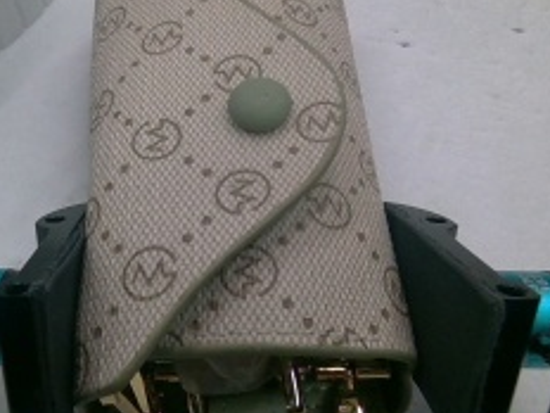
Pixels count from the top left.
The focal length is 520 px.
From the camera's viewpoint, the closer of the point at (522, 145) and the pouch near (226, 167) is the pouch near (226, 167).
For the point at (72, 39) versus the point at (307, 103), closer to the camera is the point at (307, 103).
The distance from the camera to the point at (321, 305) comes out to 3.0 in.
The distance from the pouch near (226, 167) to the point at (380, 305) is 1.2 in.
From where the picture was taken, the point at (105, 312) is about 2.8 in away.
